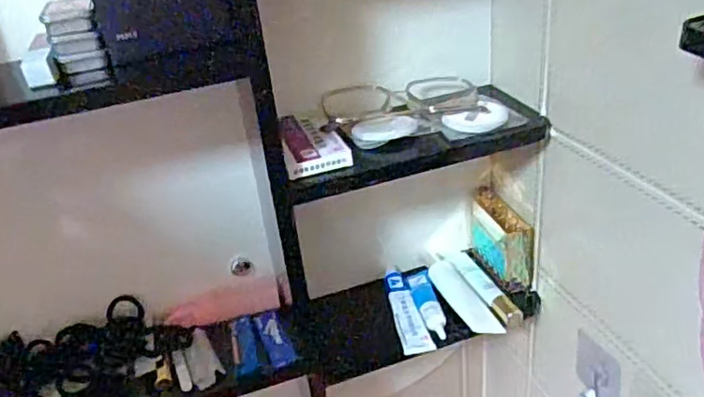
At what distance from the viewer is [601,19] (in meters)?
0.45

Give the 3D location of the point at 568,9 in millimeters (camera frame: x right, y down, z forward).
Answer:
(169, -147, 473)

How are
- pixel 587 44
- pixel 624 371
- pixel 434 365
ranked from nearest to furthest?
pixel 587 44 < pixel 624 371 < pixel 434 365

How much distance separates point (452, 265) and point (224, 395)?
0.872 ft

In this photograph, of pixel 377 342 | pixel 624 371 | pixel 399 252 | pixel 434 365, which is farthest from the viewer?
pixel 434 365

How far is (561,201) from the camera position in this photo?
53.9 cm

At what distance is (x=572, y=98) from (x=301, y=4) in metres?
0.27

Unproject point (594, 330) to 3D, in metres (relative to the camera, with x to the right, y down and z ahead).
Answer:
(0.217, 0.118, 0.546)

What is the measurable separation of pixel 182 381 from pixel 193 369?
15 mm

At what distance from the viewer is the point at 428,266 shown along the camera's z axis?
65.5 cm

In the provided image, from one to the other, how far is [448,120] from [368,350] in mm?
223

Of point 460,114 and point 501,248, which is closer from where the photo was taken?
point 460,114

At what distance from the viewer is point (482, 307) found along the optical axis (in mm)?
592

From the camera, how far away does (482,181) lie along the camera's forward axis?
2.164ft

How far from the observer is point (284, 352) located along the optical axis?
21.22 inches

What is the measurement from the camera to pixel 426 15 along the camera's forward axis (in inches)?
23.22

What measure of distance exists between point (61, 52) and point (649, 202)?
1.363ft

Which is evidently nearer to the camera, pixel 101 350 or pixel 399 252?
pixel 101 350

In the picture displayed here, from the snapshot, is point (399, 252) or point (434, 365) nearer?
point (399, 252)

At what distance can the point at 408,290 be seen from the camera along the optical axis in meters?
0.63

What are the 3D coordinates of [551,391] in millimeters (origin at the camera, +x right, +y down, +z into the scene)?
(212, 205, 650)

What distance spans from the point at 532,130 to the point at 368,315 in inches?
9.46

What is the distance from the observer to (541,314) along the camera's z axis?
0.63 m
